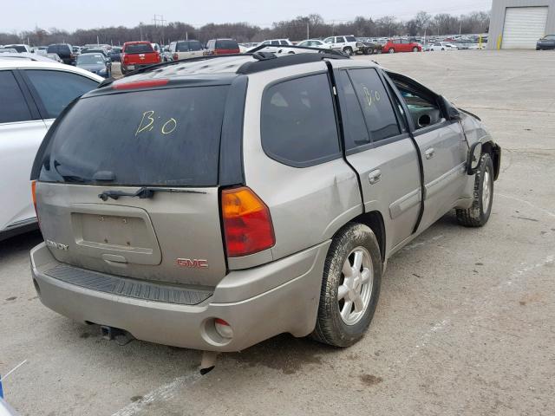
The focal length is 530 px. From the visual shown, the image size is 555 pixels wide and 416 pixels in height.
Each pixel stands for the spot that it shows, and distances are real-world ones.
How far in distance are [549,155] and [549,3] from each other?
4795 cm

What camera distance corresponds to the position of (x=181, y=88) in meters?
2.86

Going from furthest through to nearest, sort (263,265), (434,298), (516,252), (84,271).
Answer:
(516,252) → (434,298) → (84,271) → (263,265)

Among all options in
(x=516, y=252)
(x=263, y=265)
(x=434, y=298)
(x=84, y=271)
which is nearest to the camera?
(x=263, y=265)

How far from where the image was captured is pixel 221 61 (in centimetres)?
343

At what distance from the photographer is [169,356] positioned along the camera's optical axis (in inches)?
128

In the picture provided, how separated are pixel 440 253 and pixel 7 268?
3.90 meters

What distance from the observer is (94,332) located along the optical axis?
11.6 feet

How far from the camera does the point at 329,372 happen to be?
299 cm

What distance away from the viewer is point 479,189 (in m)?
5.07

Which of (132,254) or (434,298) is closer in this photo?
(132,254)

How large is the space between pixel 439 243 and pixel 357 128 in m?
2.04

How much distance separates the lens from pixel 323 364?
3076 millimetres

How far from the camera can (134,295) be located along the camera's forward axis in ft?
9.05

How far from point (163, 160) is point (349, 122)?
1.26 meters

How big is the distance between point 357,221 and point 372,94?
100cm

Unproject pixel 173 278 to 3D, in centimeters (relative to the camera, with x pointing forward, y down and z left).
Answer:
(273, 37, 54)

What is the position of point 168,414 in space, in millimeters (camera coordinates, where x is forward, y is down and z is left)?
(2686, 1057, 556)

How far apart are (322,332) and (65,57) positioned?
32.6m

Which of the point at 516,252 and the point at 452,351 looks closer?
the point at 452,351

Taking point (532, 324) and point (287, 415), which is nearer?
point (287, 415)

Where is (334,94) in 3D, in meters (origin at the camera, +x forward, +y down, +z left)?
(3.33, -0.72, -0.36)

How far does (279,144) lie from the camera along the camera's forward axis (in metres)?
2.79
